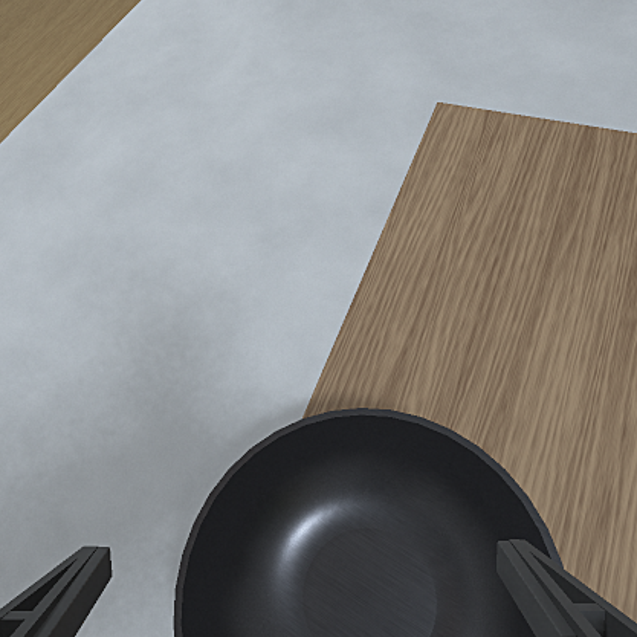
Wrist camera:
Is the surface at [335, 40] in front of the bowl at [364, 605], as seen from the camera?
Nope
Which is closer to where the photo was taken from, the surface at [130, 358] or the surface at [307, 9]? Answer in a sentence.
The surface at [130, 358] is in front.
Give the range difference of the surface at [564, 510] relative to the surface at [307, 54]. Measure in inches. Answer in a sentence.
Depth difference is -6.5 inches.
